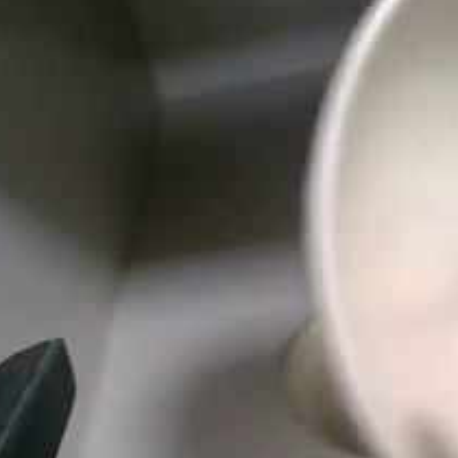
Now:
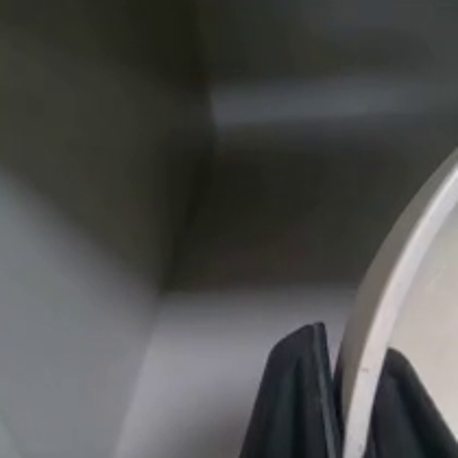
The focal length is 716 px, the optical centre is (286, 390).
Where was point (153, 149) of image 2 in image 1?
[96, 125]
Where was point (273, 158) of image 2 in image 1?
[221, 124]
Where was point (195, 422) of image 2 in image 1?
[166, 388]
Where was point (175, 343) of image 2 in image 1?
[140, 315]
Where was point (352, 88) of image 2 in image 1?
[294, 47]
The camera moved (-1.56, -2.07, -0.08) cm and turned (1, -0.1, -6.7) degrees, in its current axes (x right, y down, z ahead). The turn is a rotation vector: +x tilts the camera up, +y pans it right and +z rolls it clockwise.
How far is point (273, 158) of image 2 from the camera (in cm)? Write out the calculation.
Match in image 1: (221, 124)
Lens distortion: small
With the camera's turn undone = (221, 124) rotated by (-1, 0.1, 6.7) degrees = (253, 132)
Parallax in y = 132 − 158 = -26 px
Pixels from centre = 132 − 390 = -258 px
Depth = (focal length × move down − pixels from centre × move ahead) ÷ parallax = (716 × (-2.07) − (-258) × (-0.08)) ÷ (-26) = (-1482.12 − 20.64) ÷ (-26) = -1502.76 ÷ (-26) = 57.8 cm
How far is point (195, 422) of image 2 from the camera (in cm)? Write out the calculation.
Match in image 1: (166, 388)
Lens distortion: small
With the camera's turn undone = (166, 388) rotated by (-1, 0.1, 6.7) degrees = (168, 387)
Parallax in y = 387 − 422 = -35 px
Pixels from centre = 387 − 390 = -3 px
Depth = (focal length × move down − pixels from centre × move ahead) ÷ parallax = (716 × (-2.07) − (-3) × (-0.08)) ÷ (-35) = (-1482.12 − 0.24) ÷ (-35) = -1482.36 ÷ (-35) = 42.4 cm
